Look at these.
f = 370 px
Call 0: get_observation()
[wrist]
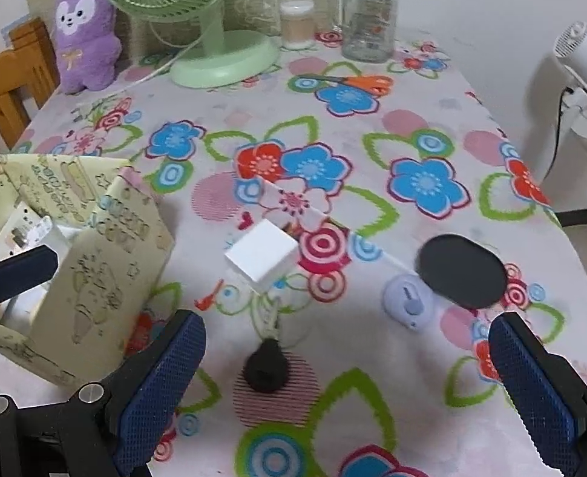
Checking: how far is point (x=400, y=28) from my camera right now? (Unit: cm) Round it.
58 centimeters

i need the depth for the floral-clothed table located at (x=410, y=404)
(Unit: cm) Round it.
22 centimeters

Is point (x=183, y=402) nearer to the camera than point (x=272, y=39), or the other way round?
point (x=183, y=402)

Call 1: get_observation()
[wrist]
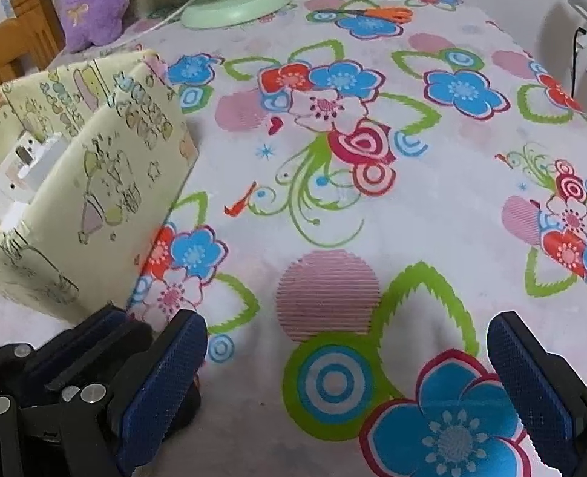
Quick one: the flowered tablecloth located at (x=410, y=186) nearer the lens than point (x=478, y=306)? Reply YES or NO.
NO

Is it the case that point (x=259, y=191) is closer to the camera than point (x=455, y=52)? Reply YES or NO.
YES

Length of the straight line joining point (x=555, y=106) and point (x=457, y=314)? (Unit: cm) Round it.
24 centimeters

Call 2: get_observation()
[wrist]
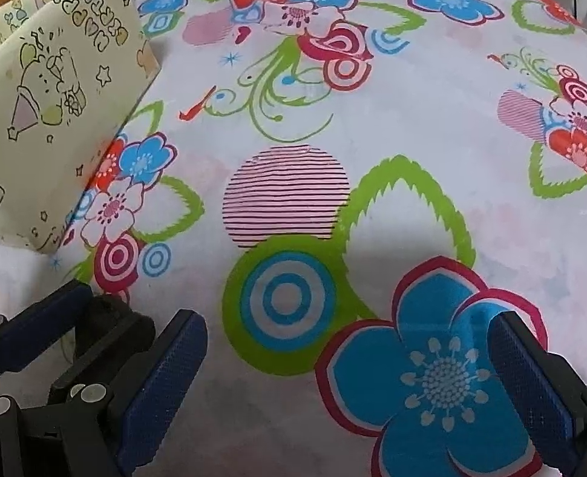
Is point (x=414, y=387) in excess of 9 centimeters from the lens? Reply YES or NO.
YES

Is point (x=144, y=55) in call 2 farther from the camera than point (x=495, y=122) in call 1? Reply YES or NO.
NO

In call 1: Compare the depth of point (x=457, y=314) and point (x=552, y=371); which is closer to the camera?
point (x=552, y=371)

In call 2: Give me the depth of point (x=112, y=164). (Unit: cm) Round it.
20 centimeters

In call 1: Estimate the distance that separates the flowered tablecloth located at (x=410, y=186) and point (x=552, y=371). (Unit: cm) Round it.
18 centimeters

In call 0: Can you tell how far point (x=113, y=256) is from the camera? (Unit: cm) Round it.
23 centimeters

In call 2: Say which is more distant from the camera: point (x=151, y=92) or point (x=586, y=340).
point (x=151, y=92)

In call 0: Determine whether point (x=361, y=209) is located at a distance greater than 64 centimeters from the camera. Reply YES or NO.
NO

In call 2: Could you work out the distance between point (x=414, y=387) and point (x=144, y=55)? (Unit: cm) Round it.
25 centimeters

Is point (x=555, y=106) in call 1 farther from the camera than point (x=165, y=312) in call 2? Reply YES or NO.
YES

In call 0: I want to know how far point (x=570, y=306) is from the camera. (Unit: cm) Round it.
24 centimeters

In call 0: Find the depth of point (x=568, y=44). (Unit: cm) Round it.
45 centimeters

